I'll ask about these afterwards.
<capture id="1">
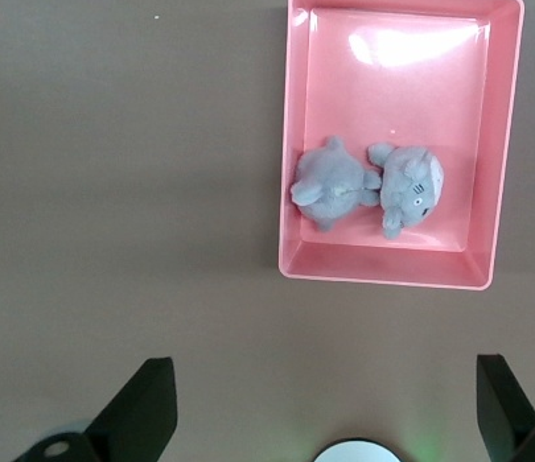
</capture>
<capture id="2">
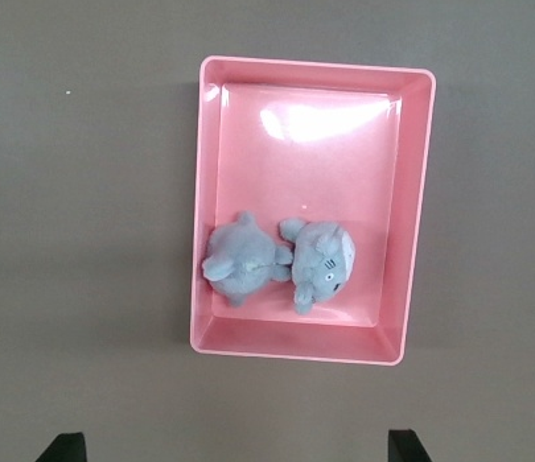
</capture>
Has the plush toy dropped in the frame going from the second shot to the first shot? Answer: no
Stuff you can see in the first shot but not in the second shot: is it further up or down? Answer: down
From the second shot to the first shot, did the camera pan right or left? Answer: left
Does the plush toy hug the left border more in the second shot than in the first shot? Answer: yes
